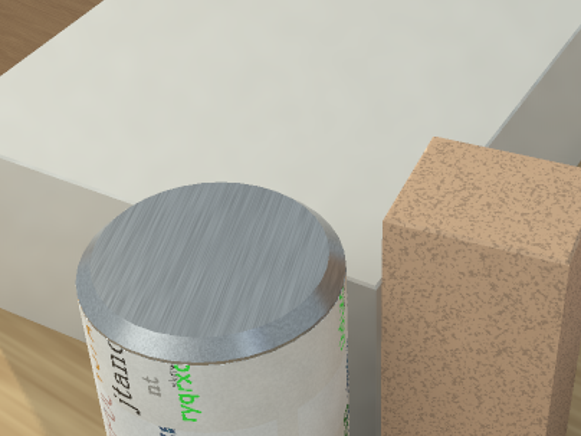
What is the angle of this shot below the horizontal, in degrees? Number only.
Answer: 39
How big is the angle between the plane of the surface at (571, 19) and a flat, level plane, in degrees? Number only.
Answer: 0
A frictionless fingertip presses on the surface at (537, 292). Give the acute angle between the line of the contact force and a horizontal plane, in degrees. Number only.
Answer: 0
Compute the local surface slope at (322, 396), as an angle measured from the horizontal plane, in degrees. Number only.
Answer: 90
